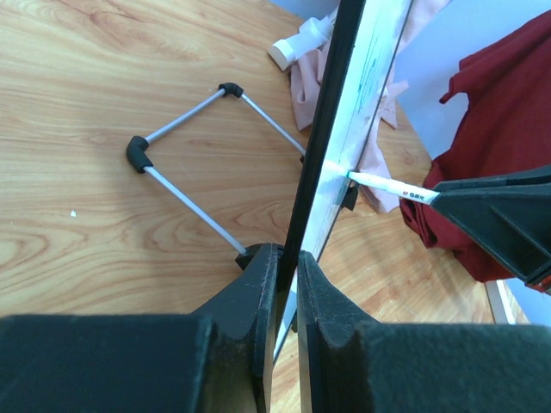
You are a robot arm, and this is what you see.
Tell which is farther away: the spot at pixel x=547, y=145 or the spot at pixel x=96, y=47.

the spot at pixel x=547, y=145

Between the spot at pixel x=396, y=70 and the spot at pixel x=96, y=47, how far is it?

732 millimeters

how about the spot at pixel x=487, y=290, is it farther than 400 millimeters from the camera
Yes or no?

yes

